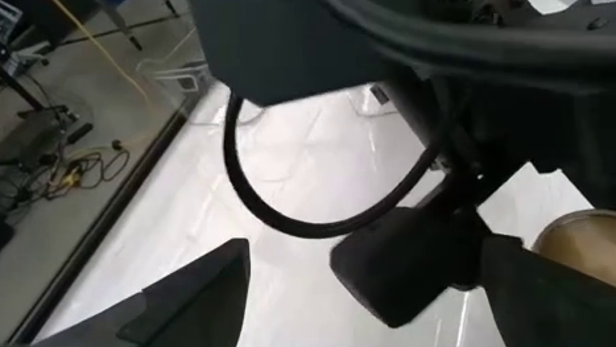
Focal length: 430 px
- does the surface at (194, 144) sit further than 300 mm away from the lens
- yes
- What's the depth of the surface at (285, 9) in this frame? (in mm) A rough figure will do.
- roughly 97 mm
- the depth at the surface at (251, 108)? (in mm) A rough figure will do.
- roughly 614 mm
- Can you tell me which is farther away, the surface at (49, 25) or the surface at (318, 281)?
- the surface at (49, 25)
